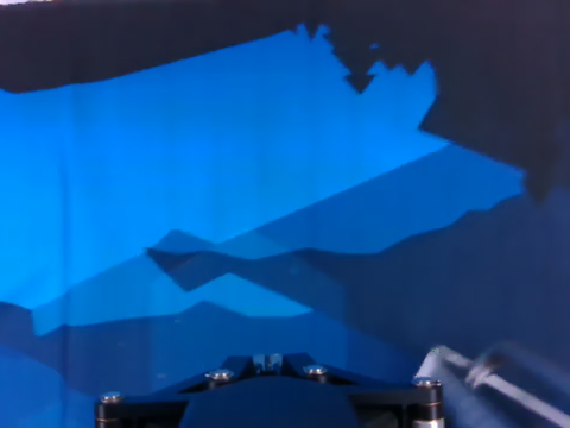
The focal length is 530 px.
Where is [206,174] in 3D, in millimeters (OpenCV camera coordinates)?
(-69, -35, 468)

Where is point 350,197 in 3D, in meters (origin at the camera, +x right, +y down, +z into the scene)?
(0.057, -0.014, 0.466)

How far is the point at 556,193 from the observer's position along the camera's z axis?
46.3 centimetres

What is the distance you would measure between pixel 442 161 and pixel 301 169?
0.121 meters

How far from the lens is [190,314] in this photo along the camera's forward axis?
1.526 feet

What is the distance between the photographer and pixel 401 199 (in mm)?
465

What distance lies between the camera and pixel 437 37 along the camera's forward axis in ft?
1.531

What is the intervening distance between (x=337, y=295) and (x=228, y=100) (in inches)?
7.65

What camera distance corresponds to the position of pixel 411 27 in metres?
0.467

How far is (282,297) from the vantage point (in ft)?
1.525

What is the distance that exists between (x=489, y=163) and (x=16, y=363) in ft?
1.461

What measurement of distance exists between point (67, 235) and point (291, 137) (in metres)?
0.214

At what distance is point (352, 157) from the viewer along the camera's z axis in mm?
466

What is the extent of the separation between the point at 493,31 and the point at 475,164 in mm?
114

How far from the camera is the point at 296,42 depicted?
0.468 meters

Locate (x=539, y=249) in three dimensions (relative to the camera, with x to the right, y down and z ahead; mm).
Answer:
(217, 30, 463)

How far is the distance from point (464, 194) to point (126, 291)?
305 millimetres

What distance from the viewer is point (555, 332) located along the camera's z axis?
1.512 feet
